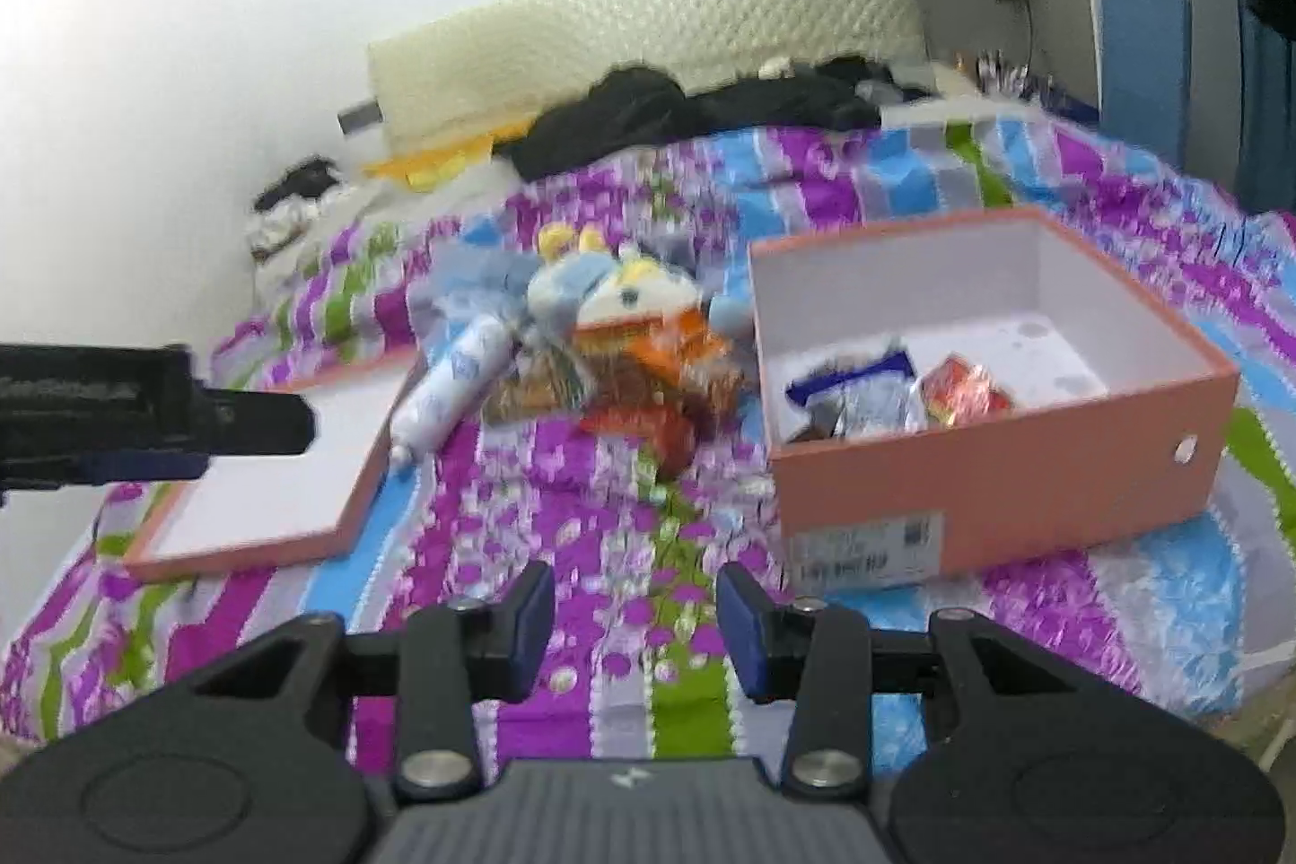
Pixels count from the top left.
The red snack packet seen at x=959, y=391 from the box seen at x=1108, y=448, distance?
They're about 15.3cm apart.

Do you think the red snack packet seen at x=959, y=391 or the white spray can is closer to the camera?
The red snack packet sits closer.

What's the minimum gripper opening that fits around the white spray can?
That'd be about 6.0cm.

